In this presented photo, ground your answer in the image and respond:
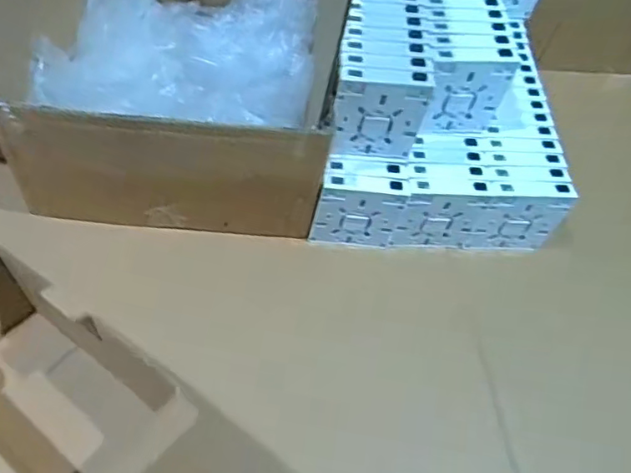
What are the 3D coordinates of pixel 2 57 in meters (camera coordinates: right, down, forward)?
(-0.436, -0.246, 0.717)

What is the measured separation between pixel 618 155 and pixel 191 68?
64.2 centimetres

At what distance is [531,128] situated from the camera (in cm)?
63.9

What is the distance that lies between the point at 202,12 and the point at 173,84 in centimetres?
15.1

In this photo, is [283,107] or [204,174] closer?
[204,174]

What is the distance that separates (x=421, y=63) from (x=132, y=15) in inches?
12.85

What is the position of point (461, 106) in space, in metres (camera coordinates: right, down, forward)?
(0.143, -0.129, 0.588)

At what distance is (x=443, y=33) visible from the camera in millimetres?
564

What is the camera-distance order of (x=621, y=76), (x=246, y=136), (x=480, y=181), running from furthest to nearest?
(x=621, y=76), (x=480, y=181), (x=246, y=136)

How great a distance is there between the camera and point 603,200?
88.5cm

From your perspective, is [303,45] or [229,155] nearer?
[229,155]

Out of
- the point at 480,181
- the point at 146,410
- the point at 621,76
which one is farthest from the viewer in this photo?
the point at 621,76

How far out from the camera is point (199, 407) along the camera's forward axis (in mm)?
440

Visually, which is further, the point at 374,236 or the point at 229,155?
the point at 374,236

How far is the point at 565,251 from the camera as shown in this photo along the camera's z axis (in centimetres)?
92.9

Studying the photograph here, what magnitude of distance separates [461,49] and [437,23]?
44 mm

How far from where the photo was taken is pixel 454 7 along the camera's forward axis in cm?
59.2

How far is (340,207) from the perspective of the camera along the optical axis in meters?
0.559

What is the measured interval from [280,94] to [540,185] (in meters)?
0.281

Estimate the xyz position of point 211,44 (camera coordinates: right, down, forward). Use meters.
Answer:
(-0.123, -0.214, 0.620)

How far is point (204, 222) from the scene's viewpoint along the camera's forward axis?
1.866ft

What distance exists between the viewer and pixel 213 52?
24.12 inches

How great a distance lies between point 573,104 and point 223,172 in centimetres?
65.2
